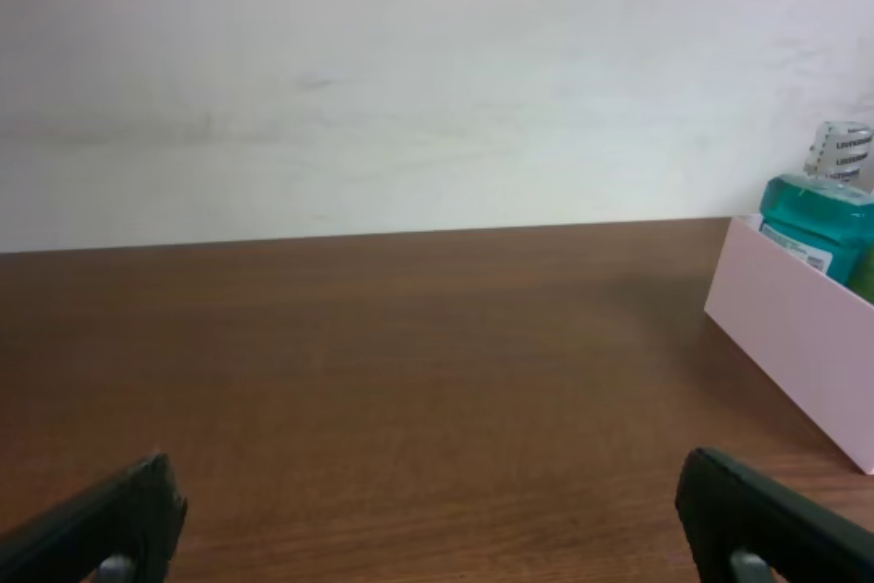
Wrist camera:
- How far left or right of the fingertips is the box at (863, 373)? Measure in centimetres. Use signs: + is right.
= 25.8
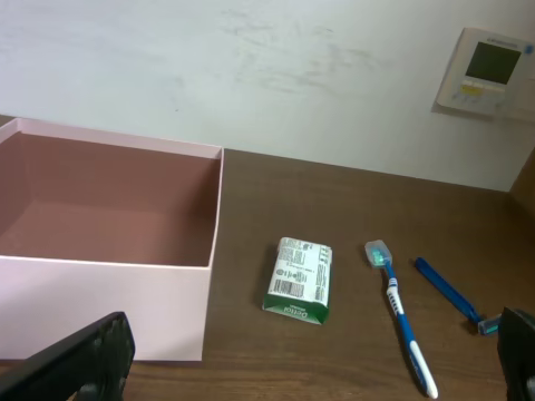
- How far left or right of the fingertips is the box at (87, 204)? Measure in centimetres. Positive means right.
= -24.1
